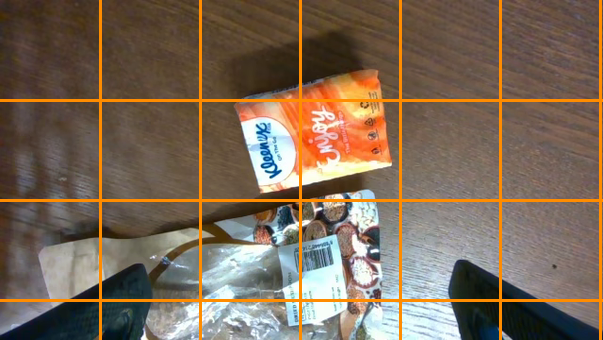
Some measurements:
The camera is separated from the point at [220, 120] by nineteen centimetres.
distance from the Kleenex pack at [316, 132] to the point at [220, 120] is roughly six centimetres
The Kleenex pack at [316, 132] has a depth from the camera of sixteen centimetres.
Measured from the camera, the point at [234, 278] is twenty centimetres away.
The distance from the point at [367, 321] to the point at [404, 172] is ten centimetres.
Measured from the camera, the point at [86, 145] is nineteen centimetres away.
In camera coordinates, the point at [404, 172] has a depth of nineteen centimetres.
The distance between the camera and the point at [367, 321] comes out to twenty centimetres.
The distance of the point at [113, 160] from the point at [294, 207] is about twelve centimetres.
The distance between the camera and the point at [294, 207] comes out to nineteen centimetres.
